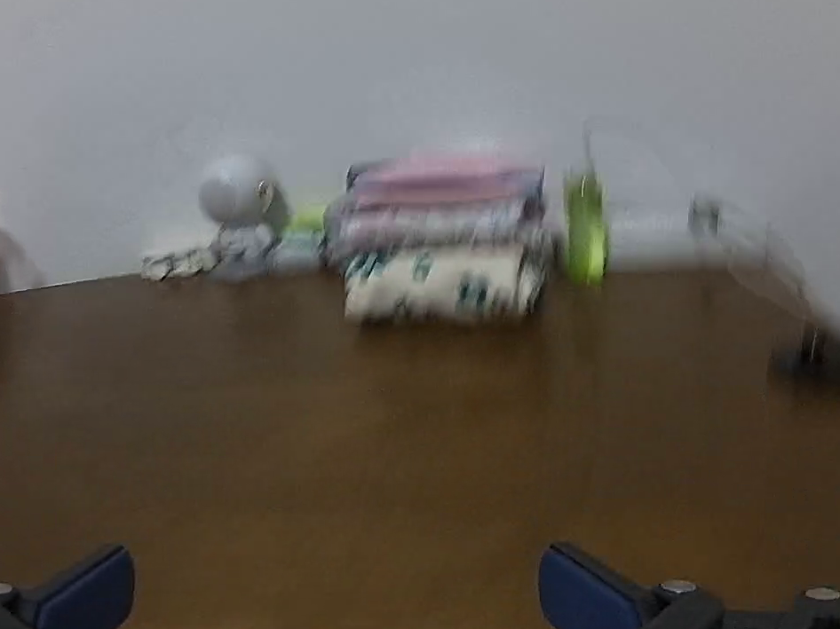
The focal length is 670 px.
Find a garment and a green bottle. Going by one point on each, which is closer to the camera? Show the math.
Garment: pixel (450, 283), depth ≈ 47.4 cm
Green bottle: pixel (588, 231), depth ≈ 54.5 cm
Compare the depths: 47.4 < 54.5
Closer to the camera: garment
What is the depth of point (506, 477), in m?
0.34
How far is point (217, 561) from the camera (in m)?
0.31
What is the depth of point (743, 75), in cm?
52.5
